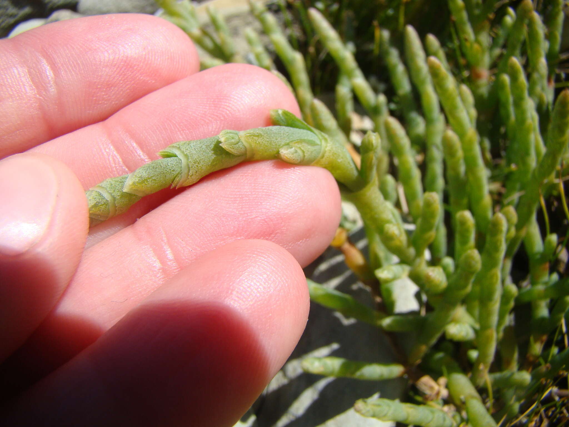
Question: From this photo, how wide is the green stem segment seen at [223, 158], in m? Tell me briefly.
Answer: Approximately 0.006 metres.

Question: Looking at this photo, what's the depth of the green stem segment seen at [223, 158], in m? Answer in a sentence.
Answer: I'd estimate 0.102 metres.

